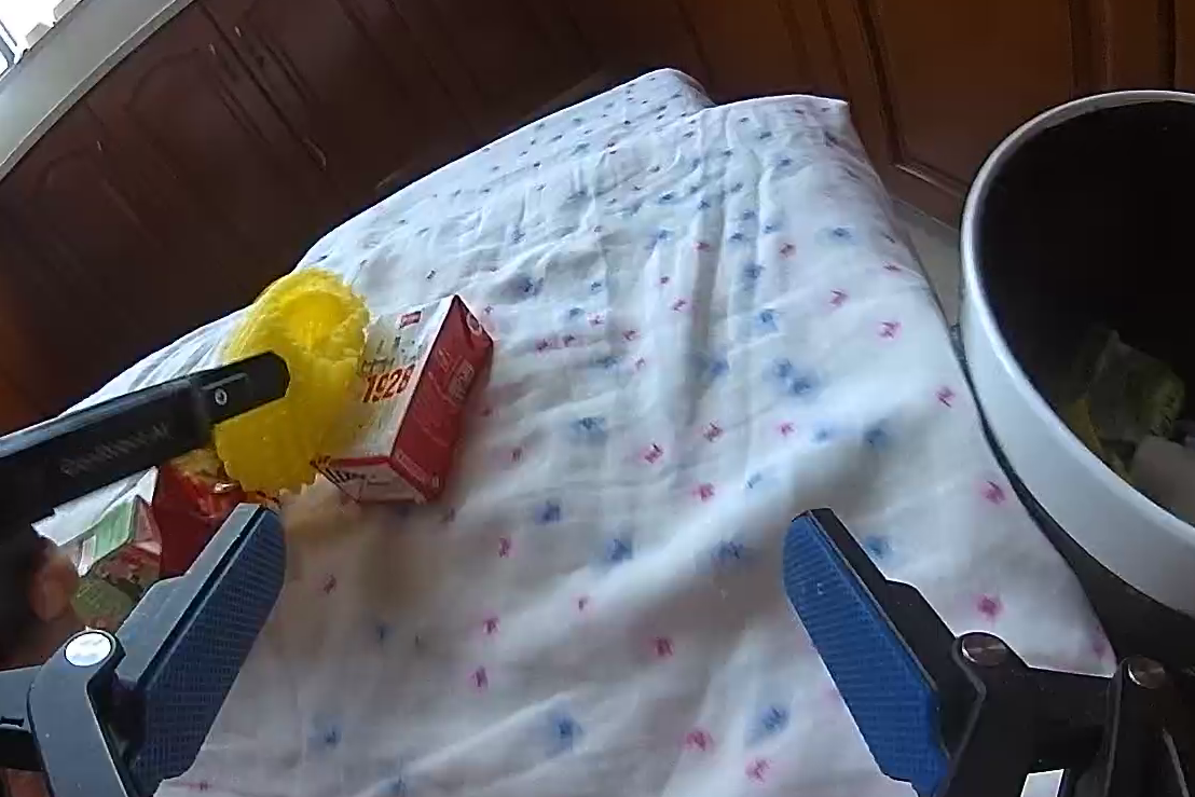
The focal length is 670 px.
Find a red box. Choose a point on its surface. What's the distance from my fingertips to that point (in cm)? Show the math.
Where the fingertips would meet: pixel (534, 509), depth ~ 12.9 cm
Red box: pixel (422, 367), depth ~ 25.3 cm
Forward = object depth - fingertip depth = 25.3 - 12.9 = 12.4 cm
Right of the fingertips ~ -4.2 cm
Down from the fingertips ~ -2.1 cm
Distance = sqrt(forward**2 + right**2 + down**2) = sqrt(12.4**2 + (-4.2)**2 + (-2.1)**2) = 13.3 cm
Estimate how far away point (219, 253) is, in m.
1.48
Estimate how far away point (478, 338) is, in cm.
28.5
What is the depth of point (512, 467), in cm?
23.4
